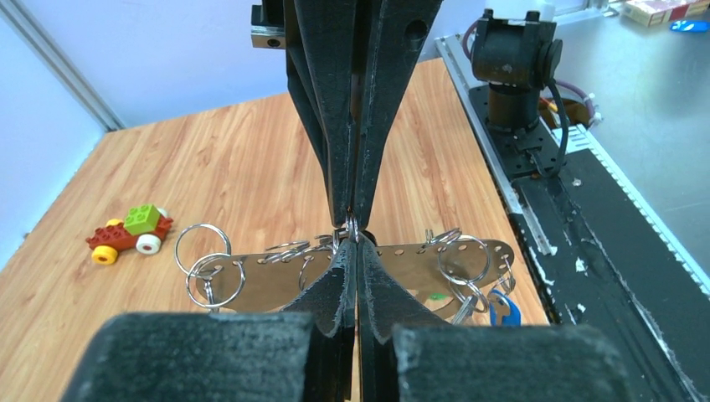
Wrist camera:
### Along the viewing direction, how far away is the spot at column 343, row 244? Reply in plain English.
Depth: 13.7 centimetres.

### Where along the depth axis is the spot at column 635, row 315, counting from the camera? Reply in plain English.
Estimated at 30.2 centimetres.

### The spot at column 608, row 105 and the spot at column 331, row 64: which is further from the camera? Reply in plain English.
That would be the spot at column 608, row 105.

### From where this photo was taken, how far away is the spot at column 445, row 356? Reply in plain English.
Roughly 3.2 centimetres.

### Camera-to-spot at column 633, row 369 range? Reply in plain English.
Approximately 27.7 centimetres.

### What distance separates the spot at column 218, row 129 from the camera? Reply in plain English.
The depth is 66.4 centimetres.

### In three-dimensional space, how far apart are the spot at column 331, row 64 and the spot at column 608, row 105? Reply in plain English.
They're about 50.2 centimetres apart.

